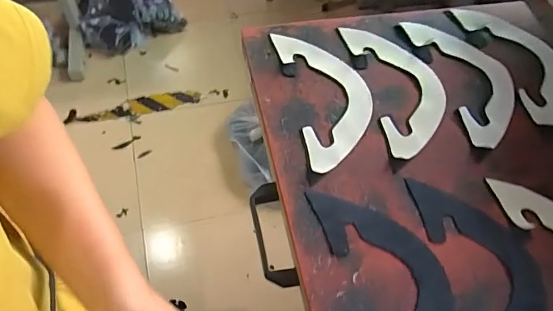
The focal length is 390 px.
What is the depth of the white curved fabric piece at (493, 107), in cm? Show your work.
Edge pixels: (414, 22), (492, 149)
Actual size ≈ 22.7 cm
Size in the image = √((492 - 414)² + (149 - 22)²) = 149 px
Depth = focal length · actual size / size in the image = 390 · 22.7 / 149 = 59.4 cm
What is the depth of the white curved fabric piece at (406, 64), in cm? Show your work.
Edge pixels: (351, 28), (407, 159)
Actual size ≈ 21.3 cm
Size in the image = √((407 - 351)² + (159 - 28)²) = 142 px
Depth = focal length · actual size / size in the image = 390 · 21.3 / 142 = 58.5 cm
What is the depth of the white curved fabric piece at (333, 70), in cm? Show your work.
Edge pixels: (281, 34), (323, 173)
Actual size ≈ 21.2 cm
Size in the image = √((323 - 281)² + (173 - 34)²) = 145 px
Depth = focal length · actual size / size in the image = 390 · 21.2 / 145 = 57.0 cm
